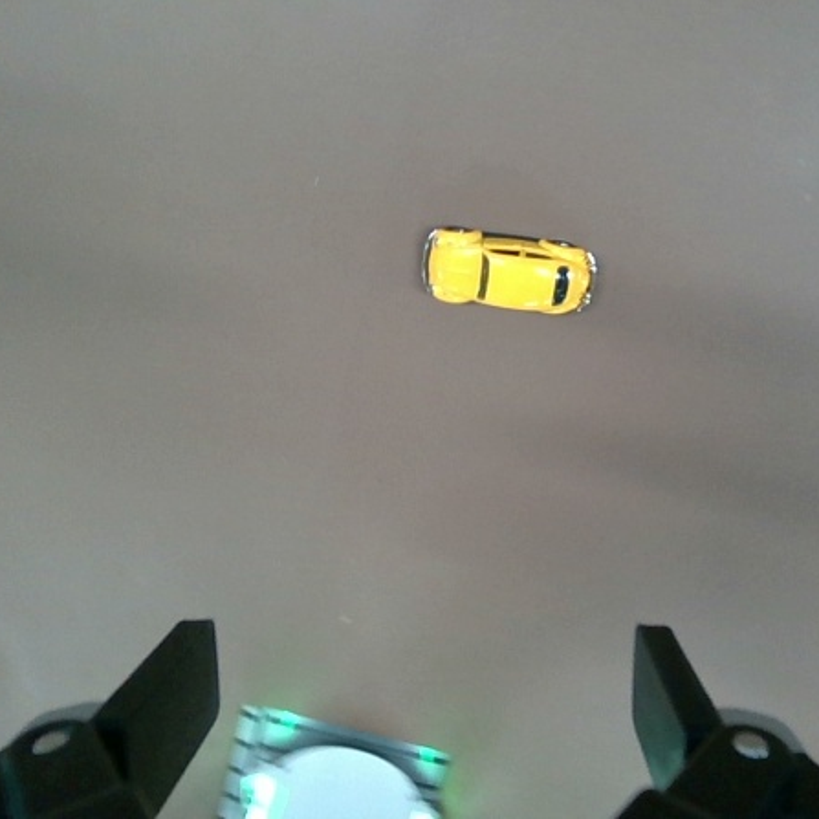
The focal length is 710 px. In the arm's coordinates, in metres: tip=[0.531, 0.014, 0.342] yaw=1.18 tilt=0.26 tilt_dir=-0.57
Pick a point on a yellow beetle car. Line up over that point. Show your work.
Yellow beetle car: pixel (501, 270)
Going straight down, the gripper lands at: (479, 295)
Gap right in the picture ≈ 0.015 m
Gap up in the picture ≈ 0.017 m
Picture right, in the arm's axes = (cos(yaw), sin(yaw)) = (cos(1.18), sin(1.18)) = (0.381, 0.925)
Picture up, in the arm's axes = (-sin(yaw), cos(yaw)) = (-0.925, 0.381)
Move = gap right · picture right + gap up · picture up = 0.015 · (0.381, 0.925) + 0.017 · (-0.925, 0.381) = (-0.010, 0.020) m
Goal = tip + move = (0.531, 0.014) + (-0.010, 0.020) = (0.521, 0.034) m
Length of the move = √((-0.010)² + 0.020²) = 0.022 m
Already lined up (within 0.02 m)? 0.022 ≥ 0.02, so no
